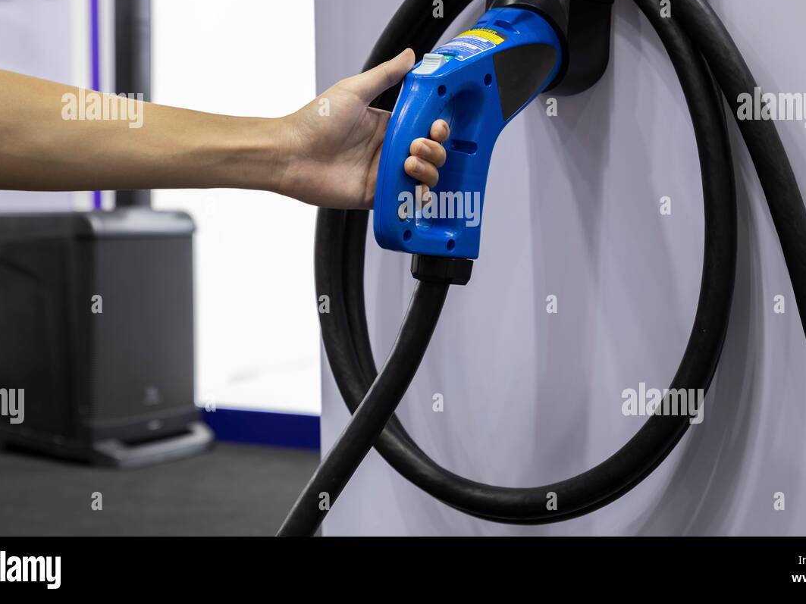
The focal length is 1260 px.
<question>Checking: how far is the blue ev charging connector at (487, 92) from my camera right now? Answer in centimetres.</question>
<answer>99</answer>
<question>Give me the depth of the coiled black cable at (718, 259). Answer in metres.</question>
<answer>1.03</answer>
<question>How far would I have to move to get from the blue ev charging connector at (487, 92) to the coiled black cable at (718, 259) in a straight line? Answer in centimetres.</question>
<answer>23</answer>
